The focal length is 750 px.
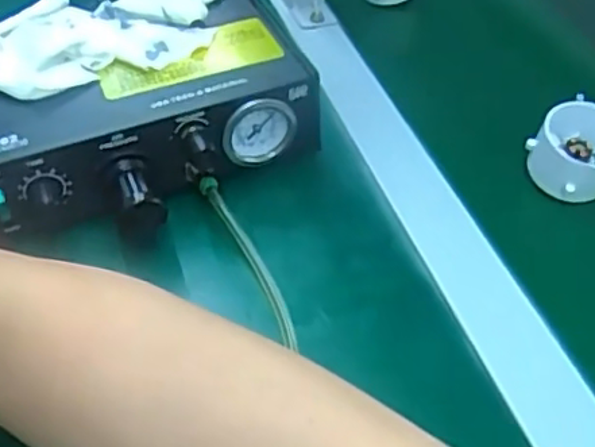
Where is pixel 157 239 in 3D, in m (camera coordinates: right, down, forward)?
(-0.078, 0.009, 0.420)

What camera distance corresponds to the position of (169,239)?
0.42 m

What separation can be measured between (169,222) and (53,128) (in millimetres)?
80

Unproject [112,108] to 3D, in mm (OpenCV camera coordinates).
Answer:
(-103, -64, 422)

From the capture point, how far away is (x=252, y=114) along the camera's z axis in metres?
0.44

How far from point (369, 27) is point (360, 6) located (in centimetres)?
2.4

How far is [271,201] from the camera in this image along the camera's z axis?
1.491 ft

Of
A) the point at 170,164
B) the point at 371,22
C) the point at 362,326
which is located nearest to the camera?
the point at 362,326

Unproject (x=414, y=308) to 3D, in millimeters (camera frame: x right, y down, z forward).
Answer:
(61, 44, 389)

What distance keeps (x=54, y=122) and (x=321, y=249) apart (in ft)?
0.54

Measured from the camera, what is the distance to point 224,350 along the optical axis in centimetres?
30.3

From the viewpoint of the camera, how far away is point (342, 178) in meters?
0.46

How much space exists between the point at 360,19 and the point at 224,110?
274 mm

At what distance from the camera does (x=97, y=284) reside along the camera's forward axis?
1.049ft

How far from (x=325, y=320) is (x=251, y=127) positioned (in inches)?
4.97

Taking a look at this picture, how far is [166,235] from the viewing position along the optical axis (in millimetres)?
419

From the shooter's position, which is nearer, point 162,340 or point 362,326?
point 162,340

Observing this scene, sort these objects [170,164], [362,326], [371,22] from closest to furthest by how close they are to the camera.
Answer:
1. [362,326]
2. [170,164]
3. [371,22]

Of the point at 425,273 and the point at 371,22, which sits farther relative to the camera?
the point at 371,22

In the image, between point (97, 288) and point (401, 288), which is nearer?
point (97, 288)

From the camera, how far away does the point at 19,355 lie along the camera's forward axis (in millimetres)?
290

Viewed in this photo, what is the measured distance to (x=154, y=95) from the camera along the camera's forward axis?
430 millimetres

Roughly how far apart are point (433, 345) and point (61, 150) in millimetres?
220
